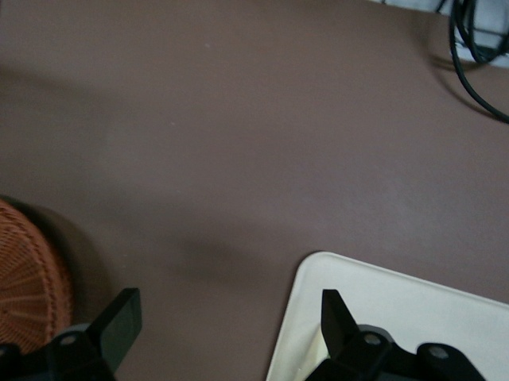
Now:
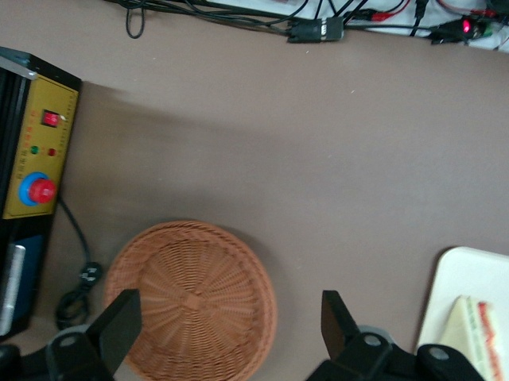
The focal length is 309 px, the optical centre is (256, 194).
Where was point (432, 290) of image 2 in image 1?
[287, 307]
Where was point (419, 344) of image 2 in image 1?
[268, 380]
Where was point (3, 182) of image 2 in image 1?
out of view
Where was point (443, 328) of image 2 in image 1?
[301, 360]
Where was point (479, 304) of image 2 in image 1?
hidden
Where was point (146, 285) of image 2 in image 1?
out of view
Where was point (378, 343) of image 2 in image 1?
on the gripper
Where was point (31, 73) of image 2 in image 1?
out of view
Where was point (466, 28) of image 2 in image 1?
out of view
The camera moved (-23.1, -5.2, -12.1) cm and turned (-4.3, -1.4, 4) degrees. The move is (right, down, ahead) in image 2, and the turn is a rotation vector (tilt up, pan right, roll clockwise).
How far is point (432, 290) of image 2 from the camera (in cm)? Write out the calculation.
Same point in image 1: (287, 307)
Lens distortion: small
Corrected for the turn = (287, 307) rotated by (4.3, 1.4, -4) degrees = (301, 279)
Shift in x = 301 - 432 = -131 px
Pixels from centre = 301 - 256 = 45 px
Depth = (focal length · move right - pixels from centre · move ahead) / shift = (309 · (-23.1) - 45 · (-12.1)) / (-131) = (-7137.9 - (-544.5)) / (-131) = -6593.4 / (-131) = 50.3 cm
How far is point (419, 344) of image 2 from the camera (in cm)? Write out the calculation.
Same point in image 1: (268, 380)
Lens distortion: small
Corrected for the turn = (268, 380) rotated by (4.3, 1.4, -4) degrees = (287, 349)
Shift in x = 287 - 419 = -132 px
Pixels from centre = 287 - 256 = 31 px
Depth = (focal length · move right - pixels from centre · move ahead) / shift = (309 · (-23.1) - 31 · (-12.1)) / (-132) = (-7137.9 - (-375.1)) / (-132) = -6762.8 / (-132) = 51.2 cm
